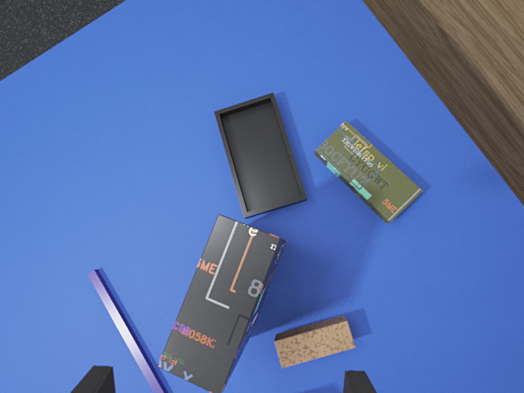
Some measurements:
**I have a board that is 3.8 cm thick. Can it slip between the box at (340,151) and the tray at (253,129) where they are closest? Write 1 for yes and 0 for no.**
0

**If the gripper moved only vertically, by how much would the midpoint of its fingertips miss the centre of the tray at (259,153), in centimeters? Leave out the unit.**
15.2

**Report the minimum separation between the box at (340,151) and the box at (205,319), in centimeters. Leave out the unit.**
9.5

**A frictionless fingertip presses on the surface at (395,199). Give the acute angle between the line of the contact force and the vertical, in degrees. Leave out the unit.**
0

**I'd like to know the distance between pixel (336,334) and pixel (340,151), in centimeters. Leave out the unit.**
19.7

